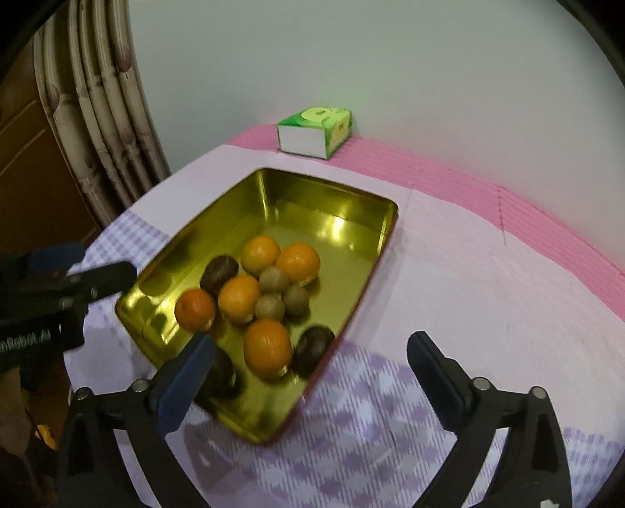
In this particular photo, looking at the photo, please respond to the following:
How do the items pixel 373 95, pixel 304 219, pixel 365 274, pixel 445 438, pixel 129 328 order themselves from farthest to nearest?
pixel 373 95 > pixel 304 219 > pixel 365 274 > pixel 129 328 > pixel 445 438

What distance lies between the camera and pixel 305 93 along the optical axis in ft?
1.382

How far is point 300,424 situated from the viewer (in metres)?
0.146

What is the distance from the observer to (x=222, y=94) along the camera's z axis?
51.2cm

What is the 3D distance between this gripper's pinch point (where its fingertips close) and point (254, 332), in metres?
0.049

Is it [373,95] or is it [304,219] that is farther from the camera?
[373,95]

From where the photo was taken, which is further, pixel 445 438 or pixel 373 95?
pixel 373 95

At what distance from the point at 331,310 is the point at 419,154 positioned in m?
0.368

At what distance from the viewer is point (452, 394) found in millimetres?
62

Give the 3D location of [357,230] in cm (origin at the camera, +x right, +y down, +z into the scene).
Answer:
(5.1, -3.9, 26.3)

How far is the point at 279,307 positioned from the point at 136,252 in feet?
0.755

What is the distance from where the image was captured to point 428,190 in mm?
319

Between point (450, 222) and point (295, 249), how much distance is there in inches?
8.31

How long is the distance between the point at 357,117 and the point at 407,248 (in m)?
0.324

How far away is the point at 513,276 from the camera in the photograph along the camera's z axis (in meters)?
0.215

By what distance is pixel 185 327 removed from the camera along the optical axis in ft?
0.573

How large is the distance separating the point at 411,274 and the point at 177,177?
16.67 inches

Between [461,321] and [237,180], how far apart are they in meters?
0.355

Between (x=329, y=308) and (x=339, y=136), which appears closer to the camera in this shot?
(x=329, y=308)

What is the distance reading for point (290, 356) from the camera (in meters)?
0.154

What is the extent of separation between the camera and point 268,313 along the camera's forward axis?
17.4 cm

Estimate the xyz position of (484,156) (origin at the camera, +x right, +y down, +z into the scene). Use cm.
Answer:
(31.7, -20.0, 32.2)

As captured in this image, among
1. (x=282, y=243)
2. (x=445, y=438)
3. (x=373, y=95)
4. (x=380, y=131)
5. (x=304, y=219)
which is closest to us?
(x=445, y=438)

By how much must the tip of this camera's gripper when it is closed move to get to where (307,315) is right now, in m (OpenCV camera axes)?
(-0.004, 0.006, 0.073)

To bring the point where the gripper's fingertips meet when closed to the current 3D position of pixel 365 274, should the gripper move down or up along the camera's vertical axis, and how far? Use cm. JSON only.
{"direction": "up", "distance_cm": 2.8}

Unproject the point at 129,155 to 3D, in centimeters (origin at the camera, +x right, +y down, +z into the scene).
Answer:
(-78.3, -47.4, 73.1)

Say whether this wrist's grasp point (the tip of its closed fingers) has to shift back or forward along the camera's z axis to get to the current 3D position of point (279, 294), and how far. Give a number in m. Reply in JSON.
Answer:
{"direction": "forward", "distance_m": 0.057}
